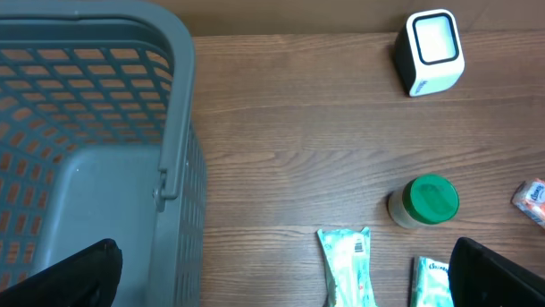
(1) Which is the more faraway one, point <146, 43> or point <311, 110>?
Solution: Point <311, 110>.
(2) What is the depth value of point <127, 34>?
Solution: 262 millimetres.
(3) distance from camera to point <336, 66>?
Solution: 557 millimetres.
